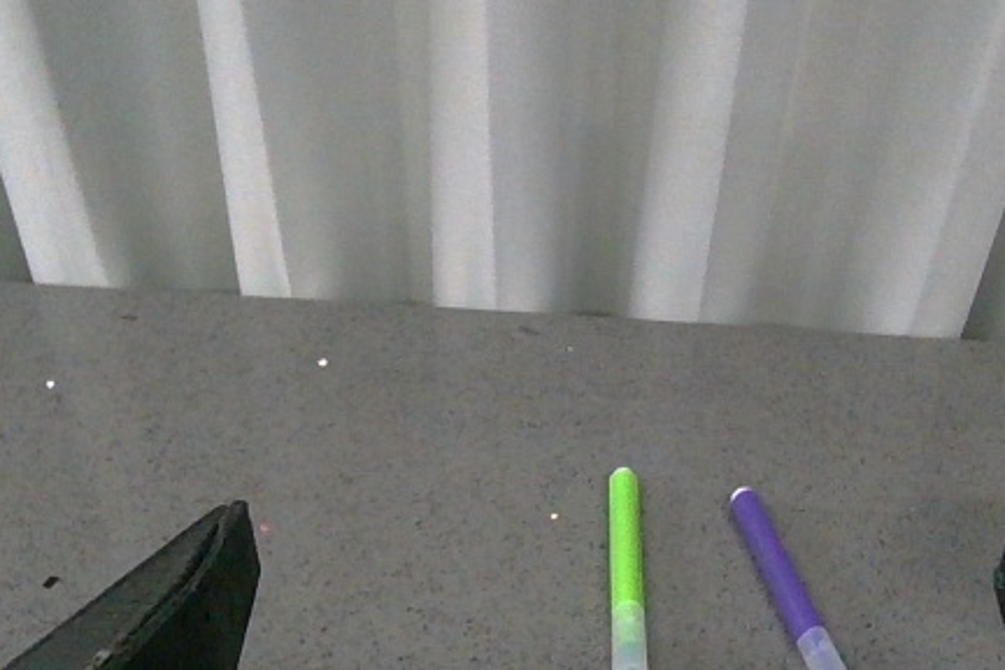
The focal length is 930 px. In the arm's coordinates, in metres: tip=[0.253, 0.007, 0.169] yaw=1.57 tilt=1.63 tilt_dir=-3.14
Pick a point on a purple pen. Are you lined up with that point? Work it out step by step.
Purple pen: pixel (792, 592)
Going straight down, the gripper lands: below the image
Error right in the image: about 0.122 m
Error up in the image: about 0.261 m
Image right, in the arm's axes = (cos(yaw), sin(yaw)) = (cos(1.57), sin(1.57)) = (0.001, 1.000)
Image up, in the arm's axes = (-sin(yaw), cos(yaw)) = (-1.000, 0.001)
Move = error right * image right + error up * image up = 0.122 * (0.001, 1.000) + 0.261 * (-1.000, 0.001) = (-0.261, 0.122) m
Target = tip + move = (0.253, 0.007) + (-0.261, 0.122) = (-0.008, 0.129) m
Length of the move = sqrt((-0.261)^2 + 0.122^2) = 0.288 m
Lined up (within 0.02 m)? 0.288 >= 0.02, so no
